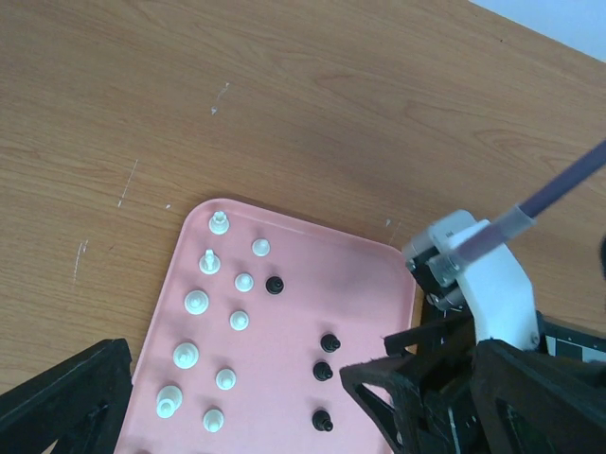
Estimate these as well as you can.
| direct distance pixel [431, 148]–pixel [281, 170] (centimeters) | 18 |
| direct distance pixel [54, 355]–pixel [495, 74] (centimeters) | 56 |
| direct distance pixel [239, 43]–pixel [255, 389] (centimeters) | 34 |
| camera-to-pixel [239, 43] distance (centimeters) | 39 |
